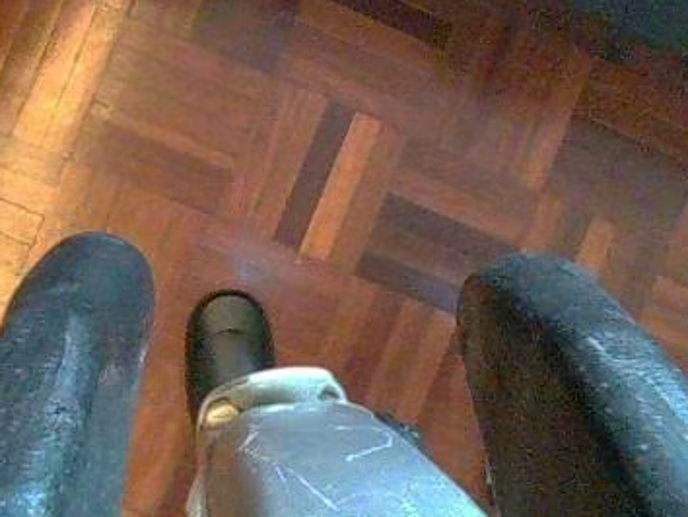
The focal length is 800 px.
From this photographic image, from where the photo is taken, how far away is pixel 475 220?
70.7 cm

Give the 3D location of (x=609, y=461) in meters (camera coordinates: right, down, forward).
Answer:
(0.021, 0.017, 0.068)

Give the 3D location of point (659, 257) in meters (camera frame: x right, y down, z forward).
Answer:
(0.281, -0.001, 0.744)

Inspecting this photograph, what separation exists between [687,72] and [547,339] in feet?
2.413

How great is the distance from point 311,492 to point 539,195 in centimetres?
58.0

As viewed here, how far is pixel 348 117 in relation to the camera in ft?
2.228

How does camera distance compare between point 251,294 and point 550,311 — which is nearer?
point 550,311

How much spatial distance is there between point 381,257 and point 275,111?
0.155 m

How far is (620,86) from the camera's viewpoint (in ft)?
2.383

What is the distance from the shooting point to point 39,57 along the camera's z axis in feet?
2.038

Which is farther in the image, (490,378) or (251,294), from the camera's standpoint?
(251,294)

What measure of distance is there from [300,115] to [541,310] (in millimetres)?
602

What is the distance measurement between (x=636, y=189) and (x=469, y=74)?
7.22 inches

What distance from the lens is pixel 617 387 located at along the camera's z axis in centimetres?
7.1

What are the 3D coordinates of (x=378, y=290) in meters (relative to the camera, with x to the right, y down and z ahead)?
(0.028, 0.028, 0.693)

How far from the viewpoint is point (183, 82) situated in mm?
647

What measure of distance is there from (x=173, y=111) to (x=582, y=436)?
613 mm

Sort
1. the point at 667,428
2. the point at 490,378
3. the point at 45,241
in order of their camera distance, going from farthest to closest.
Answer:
1. the point at 45,241
2. the point at 490,378
3. the point at 667,428

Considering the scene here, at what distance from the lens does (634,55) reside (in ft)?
2.385

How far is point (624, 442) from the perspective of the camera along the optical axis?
6.7cm

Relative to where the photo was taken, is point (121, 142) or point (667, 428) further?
point (121, 142)

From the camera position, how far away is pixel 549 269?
94 mm

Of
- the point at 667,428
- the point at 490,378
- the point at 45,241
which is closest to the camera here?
the point at 667,428
